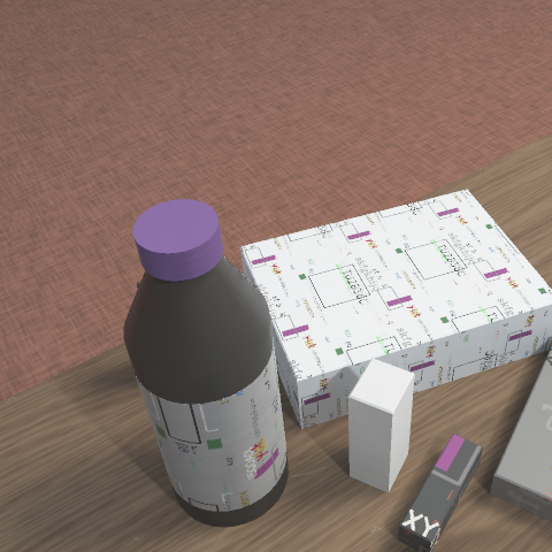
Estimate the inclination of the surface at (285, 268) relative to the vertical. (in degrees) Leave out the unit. 90
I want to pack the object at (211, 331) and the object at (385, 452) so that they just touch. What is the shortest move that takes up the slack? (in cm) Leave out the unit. 3
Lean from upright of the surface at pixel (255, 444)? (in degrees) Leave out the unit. 0
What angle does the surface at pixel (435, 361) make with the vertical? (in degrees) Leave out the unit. 0
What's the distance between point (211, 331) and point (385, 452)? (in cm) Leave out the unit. 11
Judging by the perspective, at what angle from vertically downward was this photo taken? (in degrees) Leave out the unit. 47
